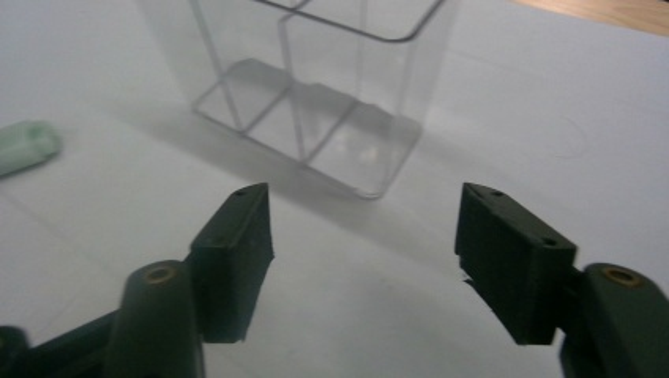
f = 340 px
Operator: Who's farther from the camera here, the surface at (532,120) or the surface at (130,46)?
A. the surface at (532,120) B. the surface at (130,46)
Robot: B
Operator: Give me the direct distance from the surface at (261,16) to the surface at (532,120).
A. 9.5 centimetres B. 15.9 centimetres
Robot: B
Operator: Would you say the surface at (545,180) is behind the surface at (79,303), depth-wise, from the camera's view?
A. No B. Yes
Robot: B
Operator: Give the depth of the surface at (152,254) relative to the camera.
A. 32.2 centimetres B. 7.6 centimetres C. 15.6 centimetres
Robot: C
Operator: So which is further, the surface at (261,16) or the surface at (404,16)?
A. the surface at (261,16) B. the surface at (404,16)
Robot: B
Operator: In the actual world, the surface at (130,46) is how far from the surface at (79,303)?
A. 124.4 centimetres B. 65.4 centimetres C. 18.1 centimetres D. 34.4 centimetres
Robot: C
Operator: Between the surface at (545,180) and the surface at (404,16), what's the distance?
A. 8.2 centimetres B. 15.8 centimetres
Robot: B
